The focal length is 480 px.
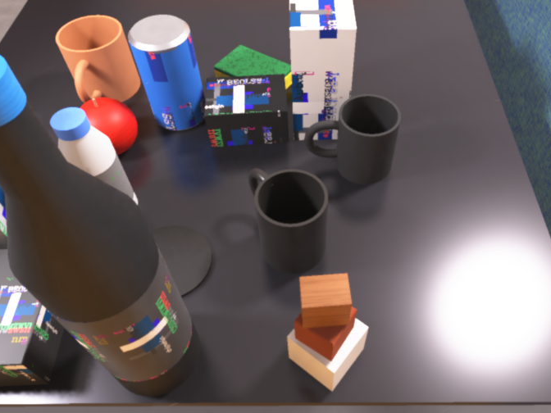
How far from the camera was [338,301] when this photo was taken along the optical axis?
1.086 ft

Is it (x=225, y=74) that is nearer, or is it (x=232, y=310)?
(x=232, y=310)

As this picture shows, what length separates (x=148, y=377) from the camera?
381 millimetres

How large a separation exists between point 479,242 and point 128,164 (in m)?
0.405

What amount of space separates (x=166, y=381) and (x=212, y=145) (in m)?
0.288

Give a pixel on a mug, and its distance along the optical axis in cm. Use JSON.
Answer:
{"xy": [360, 148], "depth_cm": 50.0}

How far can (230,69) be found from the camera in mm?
641

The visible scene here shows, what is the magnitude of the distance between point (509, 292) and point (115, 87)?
522 mm

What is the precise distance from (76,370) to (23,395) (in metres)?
0.044

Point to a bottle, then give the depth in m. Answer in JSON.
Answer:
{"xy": [74, 235], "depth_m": 0.255}

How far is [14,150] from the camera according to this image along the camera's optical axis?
0.713ft

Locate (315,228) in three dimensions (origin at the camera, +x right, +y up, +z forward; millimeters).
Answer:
(36, -19, 429)

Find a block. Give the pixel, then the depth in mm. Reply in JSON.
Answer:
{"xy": [325, 300], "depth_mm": 332}

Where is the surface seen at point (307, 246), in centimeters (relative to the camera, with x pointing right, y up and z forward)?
(2.9, -3.7, 44.4)

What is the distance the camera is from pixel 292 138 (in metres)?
0.595

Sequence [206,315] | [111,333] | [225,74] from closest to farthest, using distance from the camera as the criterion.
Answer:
[111,333] → [206,315] → [225,74]

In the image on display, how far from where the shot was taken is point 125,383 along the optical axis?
39.4 cm

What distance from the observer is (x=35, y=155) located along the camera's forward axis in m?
0.226

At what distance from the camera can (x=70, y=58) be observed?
1.963 ft
